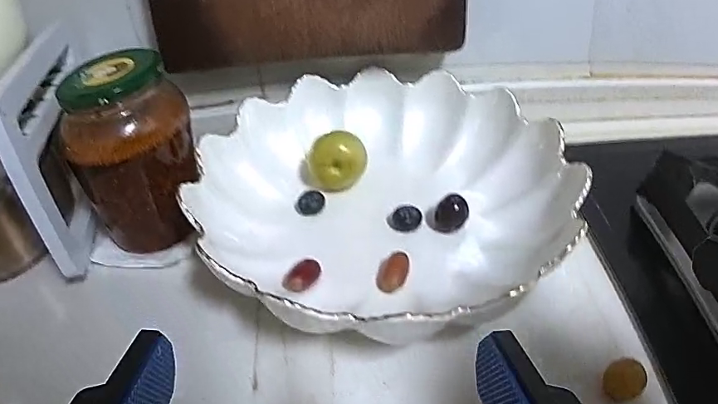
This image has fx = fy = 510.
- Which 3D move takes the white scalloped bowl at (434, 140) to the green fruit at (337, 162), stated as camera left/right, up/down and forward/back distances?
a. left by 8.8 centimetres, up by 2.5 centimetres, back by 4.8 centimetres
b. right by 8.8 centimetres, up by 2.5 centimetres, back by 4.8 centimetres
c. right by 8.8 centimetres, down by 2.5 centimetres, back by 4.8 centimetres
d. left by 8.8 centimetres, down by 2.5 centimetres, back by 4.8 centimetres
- d. left by 8.8 centimetres, down by 2.5 centimetres, back by 4.8 centimetres
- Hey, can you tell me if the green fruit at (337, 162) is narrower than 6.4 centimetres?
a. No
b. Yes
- b. Yes
